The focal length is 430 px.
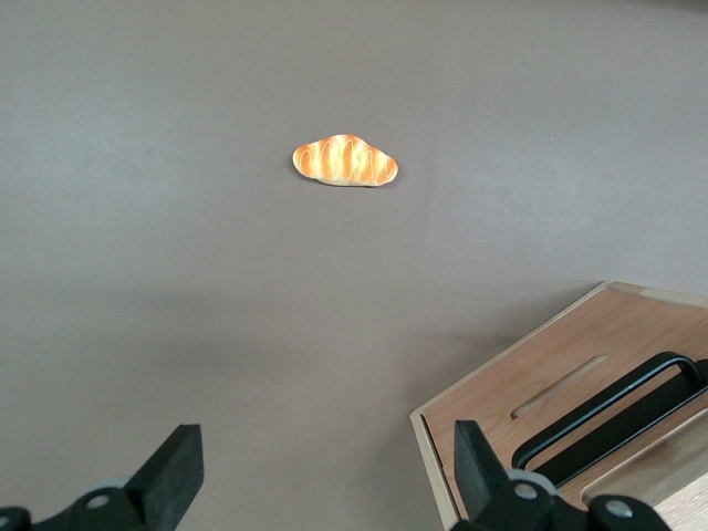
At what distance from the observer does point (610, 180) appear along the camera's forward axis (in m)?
0.565

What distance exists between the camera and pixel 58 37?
1.779 ft

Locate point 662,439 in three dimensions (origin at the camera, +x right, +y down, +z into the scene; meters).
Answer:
(0.217, 0.120, 0.303)

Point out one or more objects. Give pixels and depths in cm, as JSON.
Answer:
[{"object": "handle", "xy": [605, 398], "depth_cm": 32.9}, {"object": "top drawer", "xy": [531, 393], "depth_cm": 44.2}]

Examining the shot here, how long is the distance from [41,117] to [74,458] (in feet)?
1.511

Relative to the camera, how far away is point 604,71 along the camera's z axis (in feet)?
1.825

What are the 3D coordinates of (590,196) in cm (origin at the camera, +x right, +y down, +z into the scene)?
(30.9, -10.0, 56.6)

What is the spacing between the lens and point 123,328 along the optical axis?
577 millimetres

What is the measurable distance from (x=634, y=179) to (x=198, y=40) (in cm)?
59.7

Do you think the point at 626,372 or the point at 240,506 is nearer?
the point at 626,372

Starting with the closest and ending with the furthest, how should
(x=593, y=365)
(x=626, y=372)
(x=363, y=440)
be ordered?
1. (x=626, y=372)
2. (x=593, y=365)
3. (x=363, y=440)

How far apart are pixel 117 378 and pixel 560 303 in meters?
0.609

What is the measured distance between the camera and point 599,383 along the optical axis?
1.266 ft

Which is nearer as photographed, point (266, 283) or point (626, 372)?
point (626, 372)

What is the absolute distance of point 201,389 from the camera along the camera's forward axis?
1.919 ft

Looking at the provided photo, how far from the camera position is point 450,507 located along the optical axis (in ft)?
1.203

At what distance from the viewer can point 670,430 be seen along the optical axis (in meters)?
0.305

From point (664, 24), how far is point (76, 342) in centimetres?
87.9
